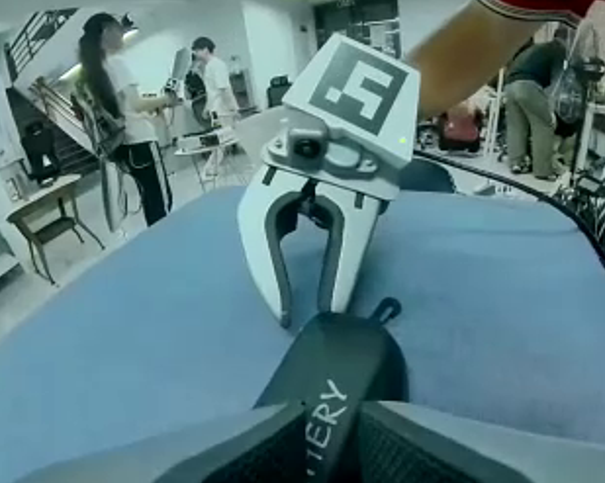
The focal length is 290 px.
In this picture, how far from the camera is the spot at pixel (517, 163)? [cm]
255.6
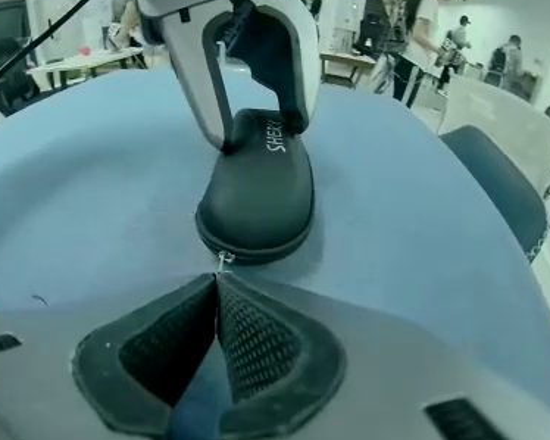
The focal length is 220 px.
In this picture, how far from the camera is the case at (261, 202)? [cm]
11.2
